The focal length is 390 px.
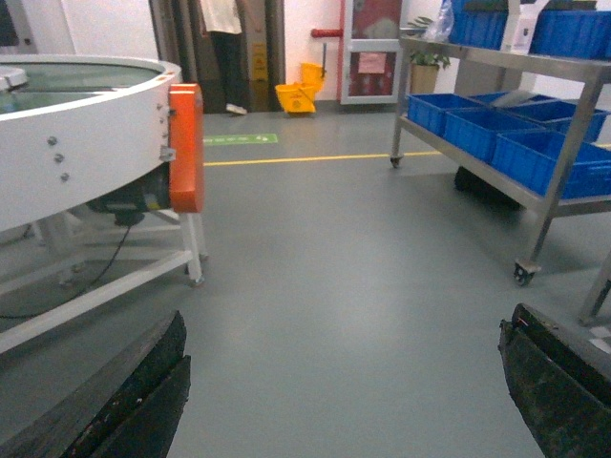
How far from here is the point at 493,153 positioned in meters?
1.913

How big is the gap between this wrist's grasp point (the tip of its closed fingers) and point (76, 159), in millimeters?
1043

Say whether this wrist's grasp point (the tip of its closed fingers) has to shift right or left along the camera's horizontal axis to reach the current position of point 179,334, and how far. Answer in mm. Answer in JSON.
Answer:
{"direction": "left", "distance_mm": 42}

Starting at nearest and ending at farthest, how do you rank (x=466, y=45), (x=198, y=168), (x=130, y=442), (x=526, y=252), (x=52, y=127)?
(x=130, y=442) → (x=52, y=127) → (x=198, y=168) → (x=526, y=252) → (x=466, y=45)

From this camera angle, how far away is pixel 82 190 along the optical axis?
0.964 metres

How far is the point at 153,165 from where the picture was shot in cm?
116.3

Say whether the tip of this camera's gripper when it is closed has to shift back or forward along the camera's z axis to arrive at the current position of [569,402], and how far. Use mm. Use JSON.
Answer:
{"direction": "back", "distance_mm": 25}

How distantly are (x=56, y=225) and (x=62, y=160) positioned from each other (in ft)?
2.501

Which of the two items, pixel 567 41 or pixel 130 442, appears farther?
pixel 567 41

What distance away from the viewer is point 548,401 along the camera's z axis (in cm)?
8.3

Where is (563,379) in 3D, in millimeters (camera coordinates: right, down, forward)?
(49, 28, 76)

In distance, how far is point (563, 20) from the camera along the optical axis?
1699 millimetres

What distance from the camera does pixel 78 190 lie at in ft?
3.133

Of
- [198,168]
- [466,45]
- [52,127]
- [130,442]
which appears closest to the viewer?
[130,442]

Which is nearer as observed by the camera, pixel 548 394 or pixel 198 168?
pixel 548 394

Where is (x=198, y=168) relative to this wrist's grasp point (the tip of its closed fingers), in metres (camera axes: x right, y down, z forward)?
(-0.397, -0.250, 1.172)

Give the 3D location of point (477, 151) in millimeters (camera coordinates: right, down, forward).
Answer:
(831, -444, 1986)

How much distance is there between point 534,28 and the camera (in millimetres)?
1769

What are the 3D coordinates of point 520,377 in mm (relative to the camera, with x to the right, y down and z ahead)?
(56, 39, 106)

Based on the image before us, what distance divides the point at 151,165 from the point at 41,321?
61.2 centimetres

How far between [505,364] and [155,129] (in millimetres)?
1217

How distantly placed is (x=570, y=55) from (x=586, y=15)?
0.494ft

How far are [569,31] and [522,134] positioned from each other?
0.449 m

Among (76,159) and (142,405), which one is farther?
(76,159)

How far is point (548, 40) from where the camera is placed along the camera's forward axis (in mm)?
1777

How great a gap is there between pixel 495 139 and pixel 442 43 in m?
0.703

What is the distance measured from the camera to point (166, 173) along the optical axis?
1.247 metres
